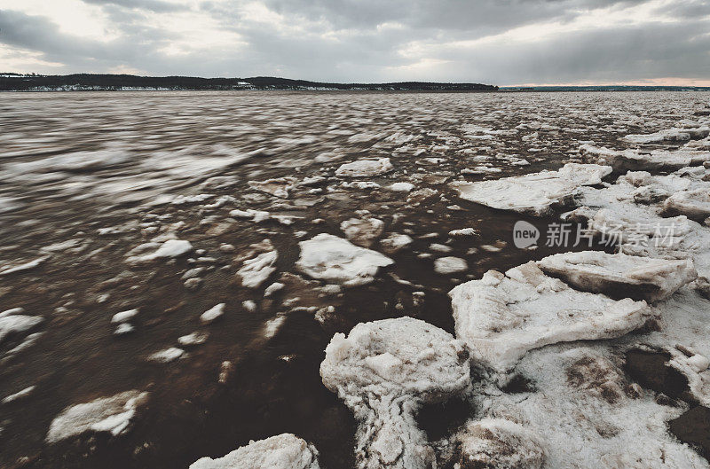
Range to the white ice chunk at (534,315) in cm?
224cm
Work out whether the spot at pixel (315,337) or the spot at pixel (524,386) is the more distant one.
the spot at pixel (315,337)
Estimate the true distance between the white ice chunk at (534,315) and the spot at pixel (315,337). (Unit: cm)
132cm
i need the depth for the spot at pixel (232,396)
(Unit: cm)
190cm
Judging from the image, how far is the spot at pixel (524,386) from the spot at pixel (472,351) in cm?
30cm
